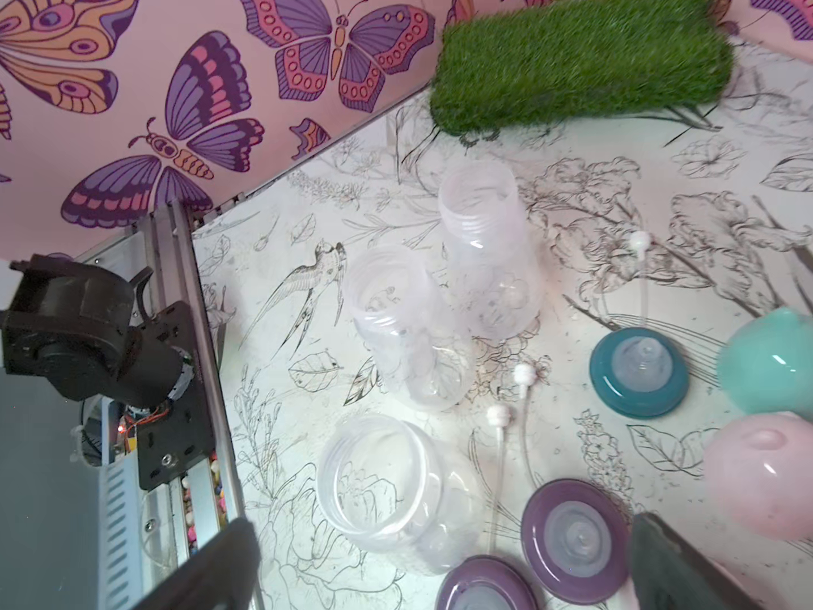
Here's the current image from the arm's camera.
Q: My fingers vs the teal cap at <784, 358>: how far apart, left to right? Report lengths in mm.
A: Right: 218 millimetres.
Q: Give the along-axis distance from the fingertip plane to the teal cap at <784, 358>. Report lengths in mm.
A: 147 millimetres.
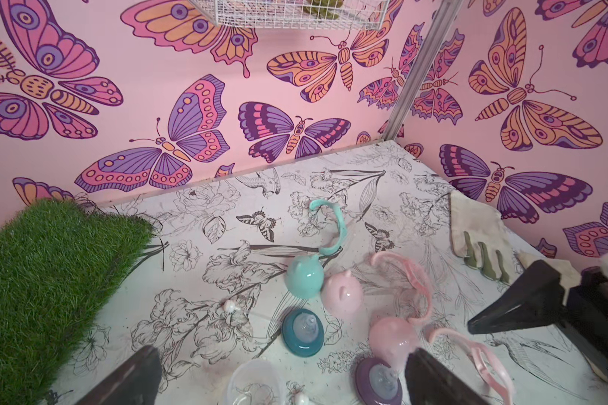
Q: My fingers vs the teal cap at <304, 277>: how far apart, left to right? Report lengths in mm.
A: Right: 33 millimetres.
Q: Give the along-axis distance from the fingertip plane to the teal cap at <304, 277>. Report lengths in mm.
A: 267 millimetres.
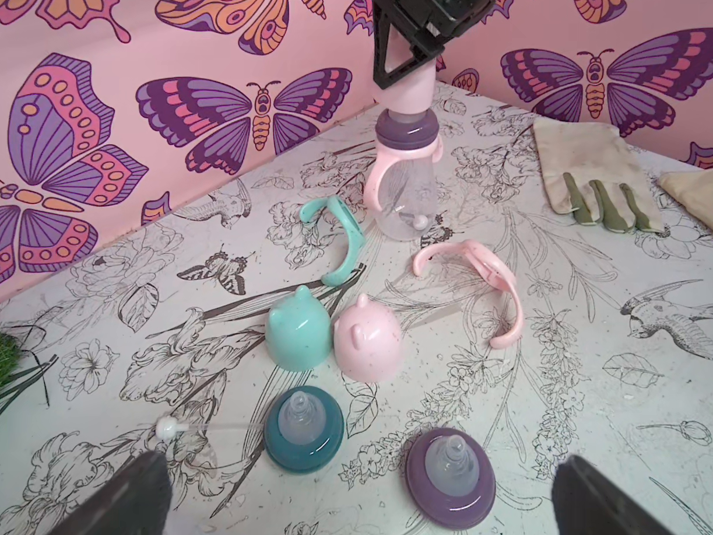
Q: My fingers vs the purple nipple collar at <450, 476>: how far apart, left to right? Report lengths in mm.
A: Right: 64 millimetres.
Q: Give the along-axis distance from the fingertip plane to the purple nipple collar at <450, 476>. Report lengths in mm.
A: 123 millimetres.
